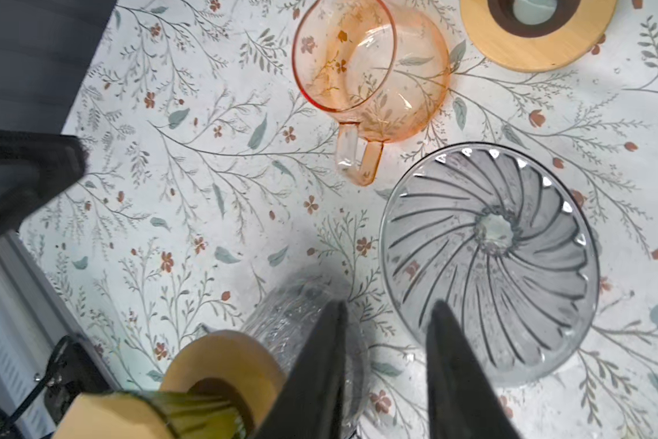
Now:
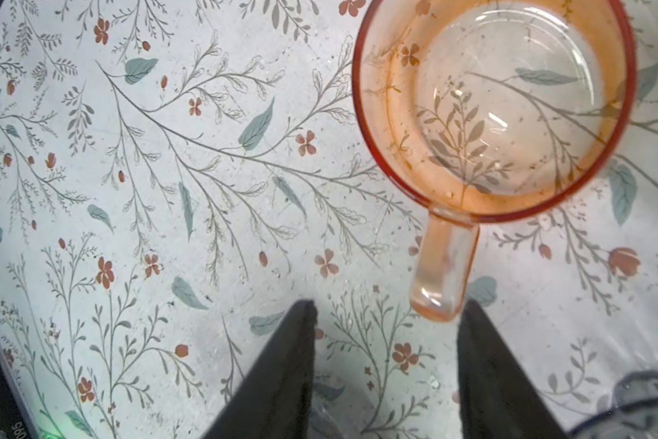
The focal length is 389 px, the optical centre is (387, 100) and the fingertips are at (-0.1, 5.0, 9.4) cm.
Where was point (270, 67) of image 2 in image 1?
[262, 95]
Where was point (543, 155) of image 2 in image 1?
[420, 104]
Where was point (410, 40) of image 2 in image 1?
[339, 58]
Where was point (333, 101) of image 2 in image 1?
[302, 104]
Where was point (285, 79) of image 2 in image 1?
[272, 99]
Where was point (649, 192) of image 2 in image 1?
[472, 108]
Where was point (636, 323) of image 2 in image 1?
[478, 182]
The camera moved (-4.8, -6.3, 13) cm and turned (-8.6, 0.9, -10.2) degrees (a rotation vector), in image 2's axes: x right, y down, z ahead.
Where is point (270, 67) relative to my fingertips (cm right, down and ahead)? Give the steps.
Match in image 1: (262, 95)
Lens distortion: small
Corrected for the turn = (262, 95) rotated by (8.6, -0.9, 10.2) degrees = (261, 13)
Shift in y = 13 - 67 = -54 px
Pixels from centre = 13 - 100 = -87 px
Depth = (focal length × move down - pixels from centre × move ahead) / shift = (389 × (-6.3) - (-87) × 13) / (-54) = (-2450.7 - (-1131)) / (-54) = -1319.7 / (-54) = 24.4 cm
Right of the camera ≈ -7.3 cm
Down from the camera ≈ -1.9 cm
Offset = (right, down, depth) - fingertips = (-7.3, -1.9, 24.4) - (-0.1, 5.0, 9.4) = (-7.2, -6.9, 15.0) cm
Between the fingers? no
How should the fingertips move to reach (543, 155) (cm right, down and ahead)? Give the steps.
Match in image 1: (420, 104)
Lens distortion: small
Corrected for the turn = (420, 104) rotated by (8.6, -0.9, 10.2) degrees = (418, 51)
Shift in x = 418 - 543 = -125 px
Pixels from centre = 418 - 387 = 31 px
Depth = (focal length × move right - pixels from centre × move ahead) / shift = (389 × (-4.8) - 31 × 13) / (-125) = (-1867.2 - 403) / (-125) = -2270.2 / (-125) = 18.2 cm
Right of the camera ≈ 7.3 cm
Down from the camera ≈ 2.4 cm
Offset = (right, down, depth) - fingertips = (7.3, 2.4, 18.2) - (-0.1, 5.0, 9.4) = (7.4, -2.6, 8.8) cm
Between the fingers? no
